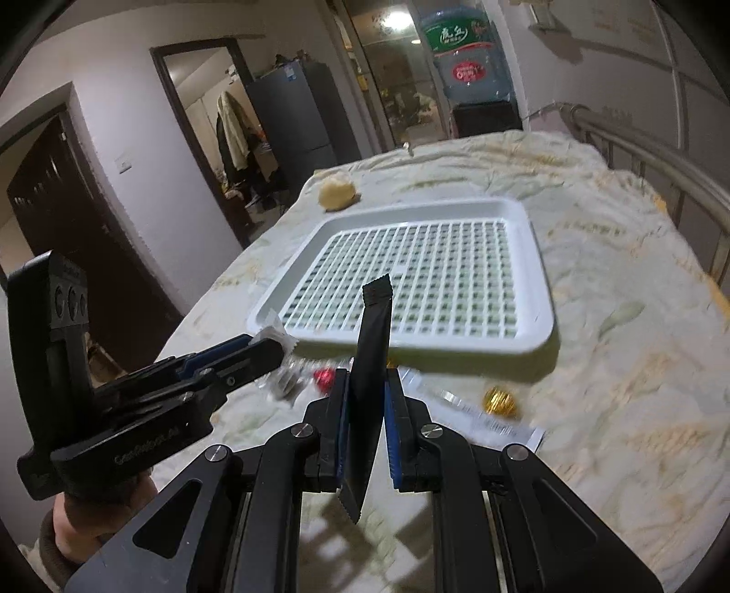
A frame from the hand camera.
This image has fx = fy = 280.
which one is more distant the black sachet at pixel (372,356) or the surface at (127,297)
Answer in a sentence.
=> Given the black sachet at pixel (372,356) and the surface at (127,297), the farther one from the lens is the surface at (127,297).
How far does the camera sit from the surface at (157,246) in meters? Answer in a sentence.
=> The photo places the surface at (157,246) at a depth of 1.224 m.
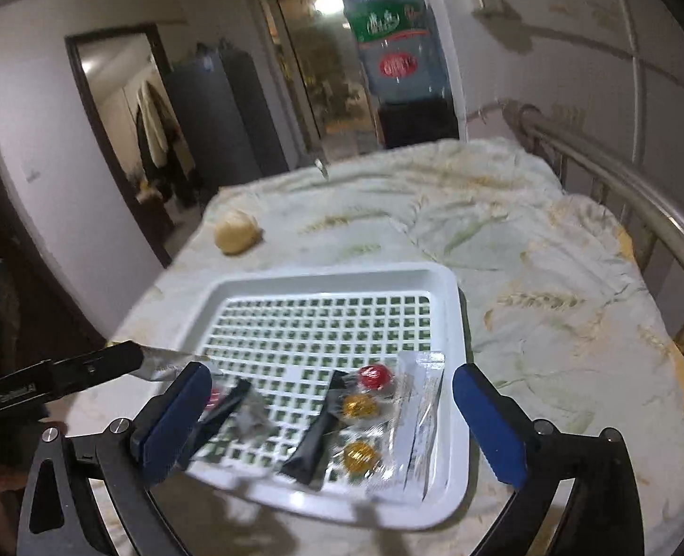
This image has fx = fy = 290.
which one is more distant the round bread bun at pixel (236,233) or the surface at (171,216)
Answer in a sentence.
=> Given the round bread bun at pixel (236,233) and the surface at (171,216), the farther one from the lens is the surface at (171,216).
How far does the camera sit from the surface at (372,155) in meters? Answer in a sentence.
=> The photo places the surface at (372,155) at a depth of 0.586 m.
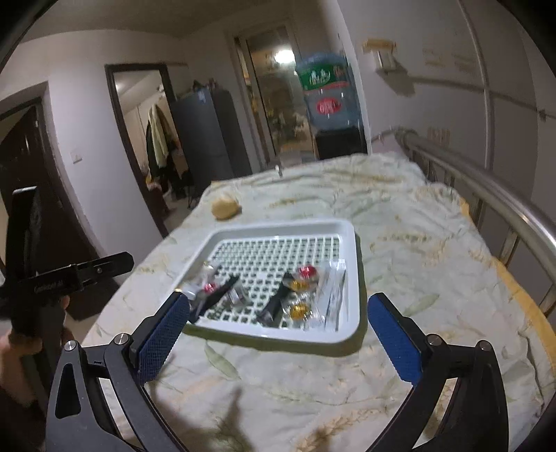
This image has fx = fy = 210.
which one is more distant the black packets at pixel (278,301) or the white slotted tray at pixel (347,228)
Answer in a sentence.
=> Given the black packets at pixel (278,301) and the white slotted tray at pixel (347,228), the farther one from the lens is the white slotted tray.
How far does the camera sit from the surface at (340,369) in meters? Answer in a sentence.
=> The photo places the surface at (340,369) at a depth of 0.206 m.
